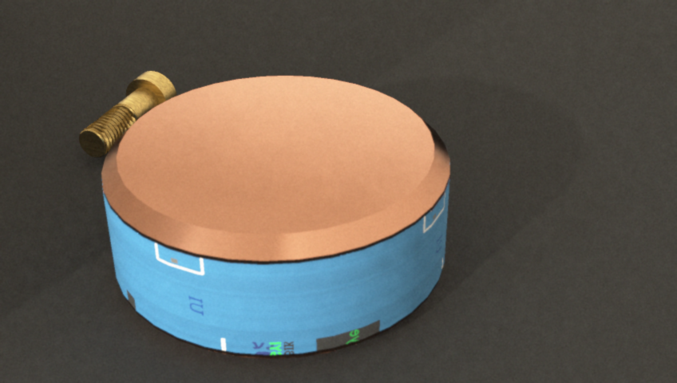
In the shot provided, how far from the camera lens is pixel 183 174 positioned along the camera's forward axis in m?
0.228

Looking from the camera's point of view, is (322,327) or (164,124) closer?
(322,327)

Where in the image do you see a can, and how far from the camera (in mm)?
(277,215), 213 mm

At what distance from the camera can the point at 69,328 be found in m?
0.235

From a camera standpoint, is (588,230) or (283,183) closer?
(283,183)

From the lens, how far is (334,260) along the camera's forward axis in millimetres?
209

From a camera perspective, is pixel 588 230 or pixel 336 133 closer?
pixel 336 133

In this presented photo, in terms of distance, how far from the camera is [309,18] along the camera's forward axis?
0.397 m

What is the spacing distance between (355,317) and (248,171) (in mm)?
42

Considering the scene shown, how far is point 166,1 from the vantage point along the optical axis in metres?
0.414

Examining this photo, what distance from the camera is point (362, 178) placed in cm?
22.6

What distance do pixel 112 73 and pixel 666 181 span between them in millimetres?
194

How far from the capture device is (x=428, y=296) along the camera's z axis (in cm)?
23.8

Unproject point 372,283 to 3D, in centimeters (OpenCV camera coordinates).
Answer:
(0.8, 2.0, 21.7)

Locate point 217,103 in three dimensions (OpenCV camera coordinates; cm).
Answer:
(-3.2, -2.3, 25.8)

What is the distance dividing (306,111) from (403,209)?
0.050 m

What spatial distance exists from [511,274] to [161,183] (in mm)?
93

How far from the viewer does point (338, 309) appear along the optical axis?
0.216 metres
